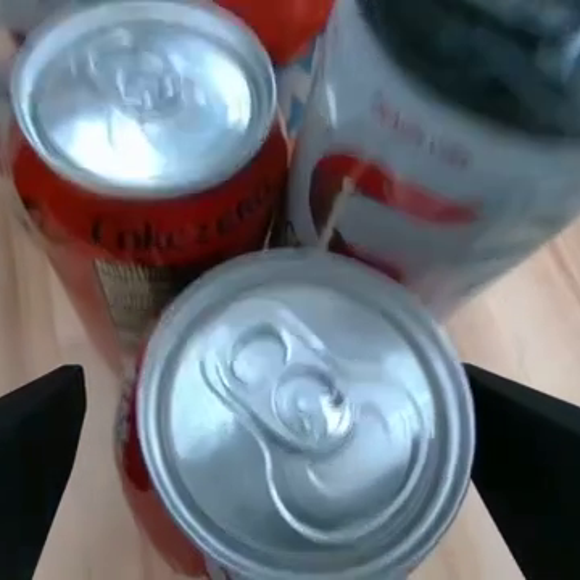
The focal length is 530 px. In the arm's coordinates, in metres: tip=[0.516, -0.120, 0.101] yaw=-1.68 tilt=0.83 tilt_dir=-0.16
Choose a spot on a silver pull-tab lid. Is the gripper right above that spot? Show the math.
Silver pull-tab lid: pixel (305, 410)
Going straight down, the gripper lands at: (272, 383)
Offset right in the picture ~ 0.002 m
Offset up in the picture ~ -0.012 m
Picture right, in the arm's axes = (cos(yaw), sin(yaw)) = (cos(-1.68), sin(-1.68)) = (-0.109, -0.994)
Picture up, in the arm's axes = (-sin(yaw), cos(yaw)) = (0.994, -0.109)
Move = offset right * picture right + offset up * picture up = 0.002 * (-0.109, -0.994) + (-0.012) * (0.994, -0.109) = (-0.012, -0.001) m
Target = tip + move = (0.516, -0.120) + (-0.012, -0.001) = (0.504, -0.121) m
Distance to move = sqrt((-0.012)**2 + (-0.001)**2) = 0.012 m
Lined up (within 0.02 m)? 0.012 < 0.02, so yes
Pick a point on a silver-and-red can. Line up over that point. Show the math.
Silver-and-red can: pixel (468, 145)
Going straight down, the gripper lands at: (272, 383)
Offset right in the picture ~ 0.023 m
Offset up in the picture ~ 0.021 m
Picture right, in the arm's axes = (cos(yaw), sin(yaw)) = (cos(-1.68), sin(-1.68)) = (-0.109, -0.994)
Picture up, in the arm's axes = (-sin(yaw), cos(yaw)) = (0.994, -0.109)
Move = offset right * picture right + offset up * picture up = 0.023 * (-0.109, -0.994) + 0.021 * (0.994, -0.109) = (0.018, -0.025) m
Target = tip + move = (0.516, -0.120) + (0.018, -0.025) = (0.534, -0.145) m
Distance to move = sqrt(0.018**2 + (-0.025)**2) = 0.031 m
Lined up before moving (within 0.02 m)? 0.031 >= 0.02, so no
